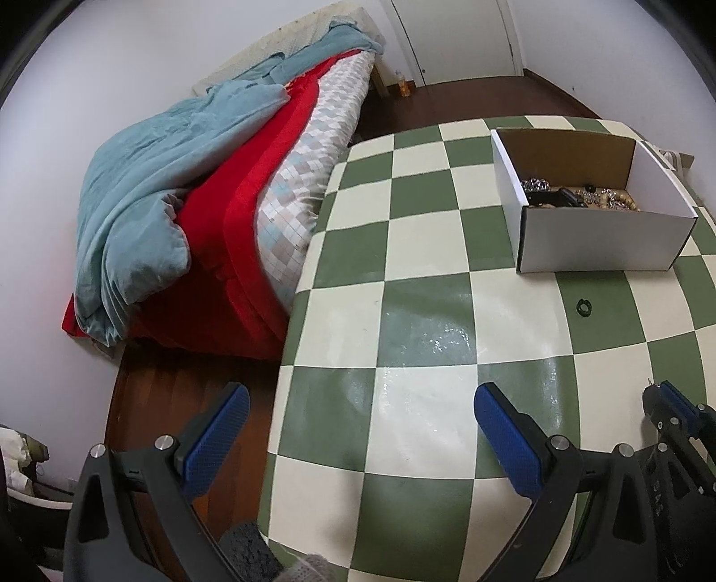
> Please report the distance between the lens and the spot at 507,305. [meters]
Looks like 0.187 meters.
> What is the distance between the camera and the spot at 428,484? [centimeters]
It's roughly 14.5 centimeters from the lens.
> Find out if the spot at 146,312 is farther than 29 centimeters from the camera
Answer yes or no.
yes
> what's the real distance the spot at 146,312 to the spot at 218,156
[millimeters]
Approximately 403 millimeters.
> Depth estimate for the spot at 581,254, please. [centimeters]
Maybe 15.6 centimeters.
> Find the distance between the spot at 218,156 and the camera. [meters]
Looks like 0.486 meters.
